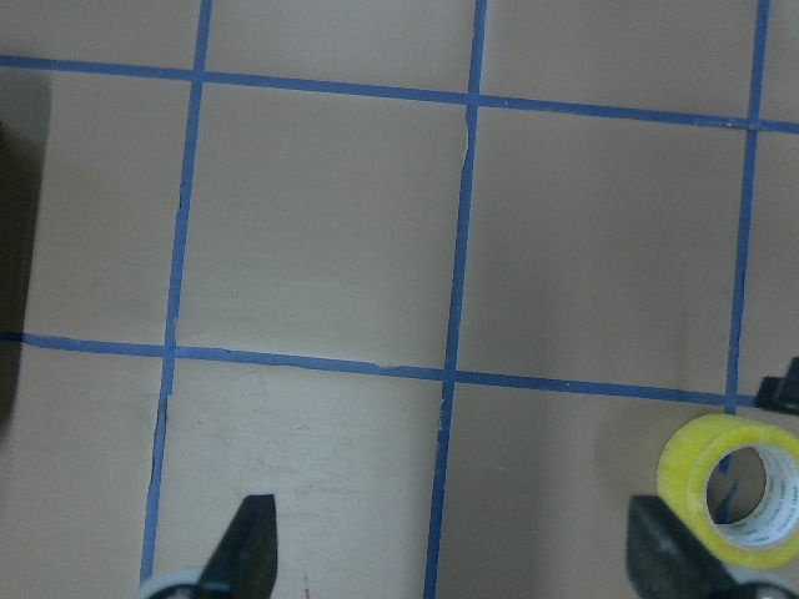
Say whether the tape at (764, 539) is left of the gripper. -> no
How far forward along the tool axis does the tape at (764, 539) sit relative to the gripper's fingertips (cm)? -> 28.1 centimeters
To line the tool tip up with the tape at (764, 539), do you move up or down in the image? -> down
